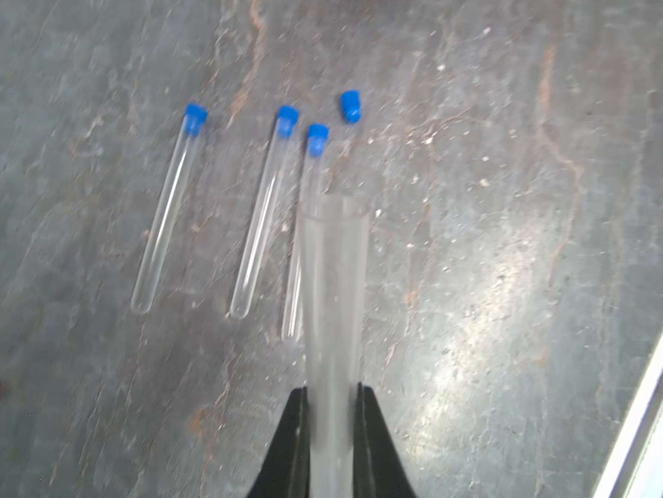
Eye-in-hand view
How far does the blue stopper at x=286, y=117 lie from the point of view of this shot?

0.232 m

From this vantage point, how far off is the spot at x=192, y=224?

0.236 m

Where along the depth axis is the spot at x=66, y=96, counting from the camera?

0.255 m

